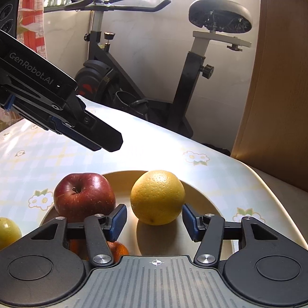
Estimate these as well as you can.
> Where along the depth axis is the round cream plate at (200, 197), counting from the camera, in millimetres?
The camera is 185 millimetres from the round cream plate at (200, 197).
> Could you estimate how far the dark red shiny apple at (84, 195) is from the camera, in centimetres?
14.1 centimetres, roughly.
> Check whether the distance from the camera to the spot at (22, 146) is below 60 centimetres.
yes
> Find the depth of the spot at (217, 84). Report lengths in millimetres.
That's 817 millimetres.
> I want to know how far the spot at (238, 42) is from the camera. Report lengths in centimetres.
That's 44.0 centimetres.
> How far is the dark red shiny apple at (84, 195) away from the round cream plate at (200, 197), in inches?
It's about 4.8 inches.
